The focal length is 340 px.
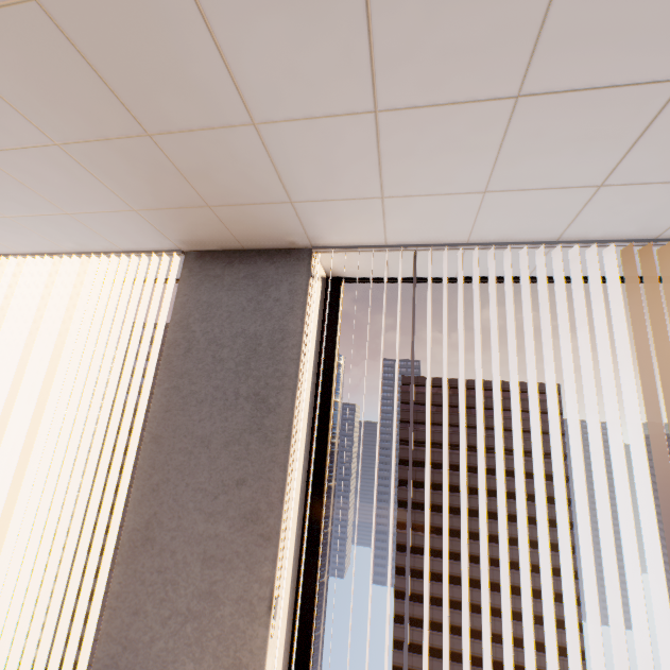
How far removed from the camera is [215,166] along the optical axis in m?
1.66

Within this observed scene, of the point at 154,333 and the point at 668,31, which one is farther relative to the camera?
the point at 154,333

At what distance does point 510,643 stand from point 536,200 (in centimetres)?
6485

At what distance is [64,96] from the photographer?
1.35 m

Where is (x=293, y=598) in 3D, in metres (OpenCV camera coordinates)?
(-0.26, 1.66, 2.14)

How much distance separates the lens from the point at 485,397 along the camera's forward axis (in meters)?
54.7

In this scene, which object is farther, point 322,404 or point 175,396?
point 322,404

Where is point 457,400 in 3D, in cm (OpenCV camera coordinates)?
(1986, 1067, 5540)

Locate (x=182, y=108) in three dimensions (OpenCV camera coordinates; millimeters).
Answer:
(-615, -910, 1361)

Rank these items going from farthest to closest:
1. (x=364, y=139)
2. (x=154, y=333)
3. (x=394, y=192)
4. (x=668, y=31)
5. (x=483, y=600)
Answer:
(x=154, y=333), (x=483, y=600), (x=394, y=192), (x=364, y=139), (x=668, y=31)

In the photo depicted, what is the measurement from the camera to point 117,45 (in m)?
1.14

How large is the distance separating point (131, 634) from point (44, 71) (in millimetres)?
2701

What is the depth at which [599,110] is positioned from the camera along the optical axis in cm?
123

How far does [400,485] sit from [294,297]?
57.5m

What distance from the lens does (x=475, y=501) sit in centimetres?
5100

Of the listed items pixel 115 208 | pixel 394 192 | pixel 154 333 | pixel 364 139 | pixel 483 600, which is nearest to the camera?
pixel 364 139

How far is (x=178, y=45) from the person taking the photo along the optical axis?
44.4 inches

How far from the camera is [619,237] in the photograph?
1.94 m

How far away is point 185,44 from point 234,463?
1.96 meters

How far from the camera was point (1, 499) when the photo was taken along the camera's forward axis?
73.0 meters

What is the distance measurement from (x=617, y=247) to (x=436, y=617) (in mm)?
62318

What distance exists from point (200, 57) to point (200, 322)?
1538 millimetres

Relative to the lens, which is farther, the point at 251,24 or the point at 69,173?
the point at 69,173
